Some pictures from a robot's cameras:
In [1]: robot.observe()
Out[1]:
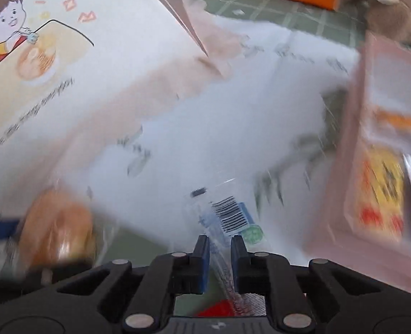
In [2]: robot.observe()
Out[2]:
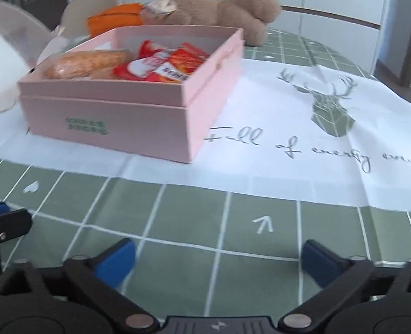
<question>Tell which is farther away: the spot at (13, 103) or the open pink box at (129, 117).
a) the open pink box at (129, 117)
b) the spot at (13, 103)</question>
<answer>b</answer>
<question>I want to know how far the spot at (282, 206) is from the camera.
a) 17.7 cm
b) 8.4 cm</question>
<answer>a</answer>
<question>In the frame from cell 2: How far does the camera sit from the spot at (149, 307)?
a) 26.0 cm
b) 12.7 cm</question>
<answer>b</answer>
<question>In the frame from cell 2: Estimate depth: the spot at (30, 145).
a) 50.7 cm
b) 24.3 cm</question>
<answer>b</answer>
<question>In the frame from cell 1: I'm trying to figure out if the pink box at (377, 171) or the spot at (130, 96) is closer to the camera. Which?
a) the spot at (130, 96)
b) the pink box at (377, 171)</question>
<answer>b</answer>
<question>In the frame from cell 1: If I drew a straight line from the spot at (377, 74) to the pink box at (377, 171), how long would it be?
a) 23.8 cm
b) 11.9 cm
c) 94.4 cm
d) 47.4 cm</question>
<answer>b</answer>
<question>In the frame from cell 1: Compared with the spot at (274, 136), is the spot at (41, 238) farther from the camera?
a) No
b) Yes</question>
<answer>a</answer>
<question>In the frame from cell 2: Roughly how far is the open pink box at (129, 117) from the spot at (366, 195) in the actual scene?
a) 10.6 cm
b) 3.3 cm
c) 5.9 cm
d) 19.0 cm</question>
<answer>d</answer>
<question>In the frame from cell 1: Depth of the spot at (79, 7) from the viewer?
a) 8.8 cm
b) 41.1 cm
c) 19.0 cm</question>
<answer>c</answer>
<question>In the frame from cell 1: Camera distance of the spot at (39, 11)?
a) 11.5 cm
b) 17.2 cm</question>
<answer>b</answer>
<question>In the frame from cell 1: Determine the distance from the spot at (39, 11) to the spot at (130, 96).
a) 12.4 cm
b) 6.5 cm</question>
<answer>a</answer>
